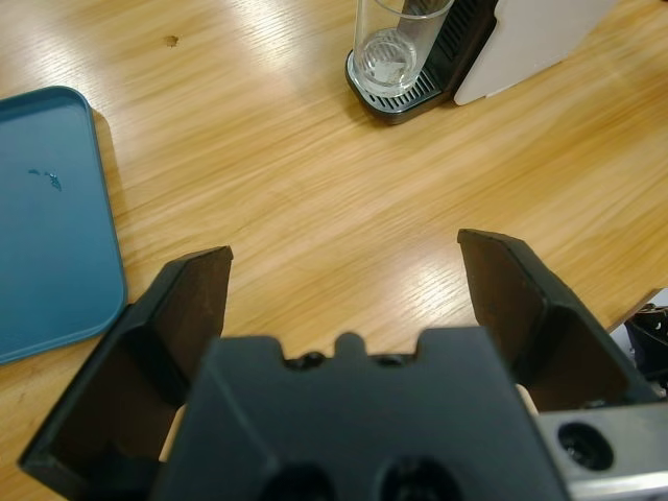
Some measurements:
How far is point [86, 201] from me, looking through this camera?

About 27.3 cm from the camera.

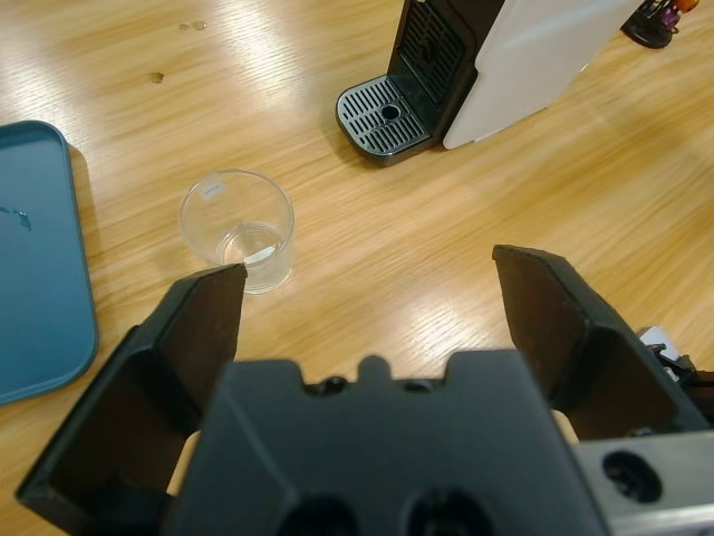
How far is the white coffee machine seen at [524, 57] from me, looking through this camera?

About 26.8 cm from the camera.

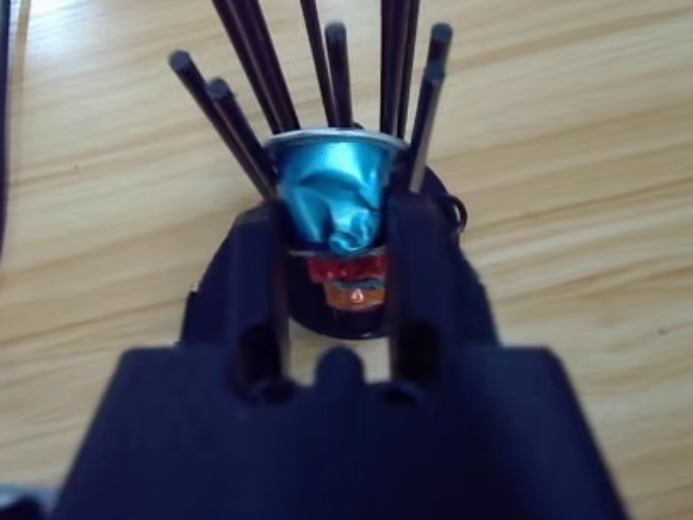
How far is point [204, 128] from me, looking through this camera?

About 29.7 cm from the camera.

